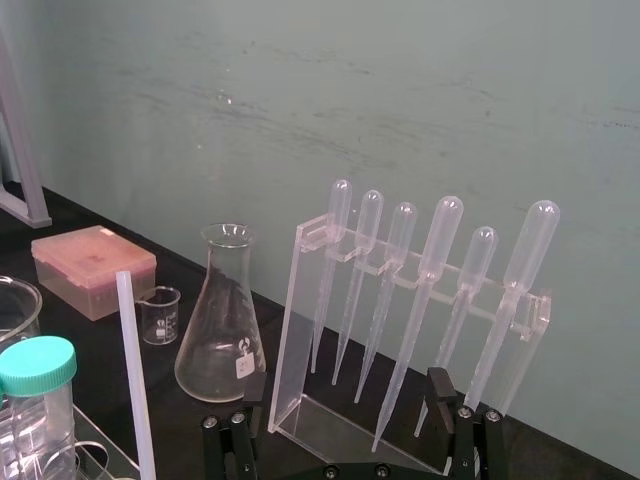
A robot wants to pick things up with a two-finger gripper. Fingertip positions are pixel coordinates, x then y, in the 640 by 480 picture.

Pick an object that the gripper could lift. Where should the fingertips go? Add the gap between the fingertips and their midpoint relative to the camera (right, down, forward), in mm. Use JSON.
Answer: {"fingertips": [[128, 323], [190, 317]], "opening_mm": 62, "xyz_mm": [-175, 79, 419]}

